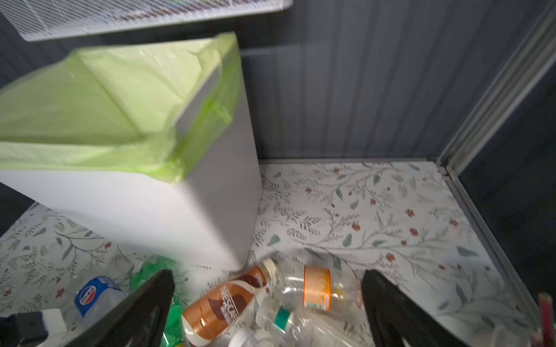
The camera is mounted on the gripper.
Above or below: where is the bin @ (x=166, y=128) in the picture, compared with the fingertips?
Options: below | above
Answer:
above
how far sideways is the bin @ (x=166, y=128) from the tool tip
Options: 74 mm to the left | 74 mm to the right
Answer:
74 mm to the left
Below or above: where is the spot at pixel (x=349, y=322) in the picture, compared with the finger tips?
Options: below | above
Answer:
below
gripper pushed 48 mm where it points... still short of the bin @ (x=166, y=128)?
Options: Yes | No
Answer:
Yes
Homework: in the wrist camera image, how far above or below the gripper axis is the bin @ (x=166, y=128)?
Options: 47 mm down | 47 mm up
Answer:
47 mm up
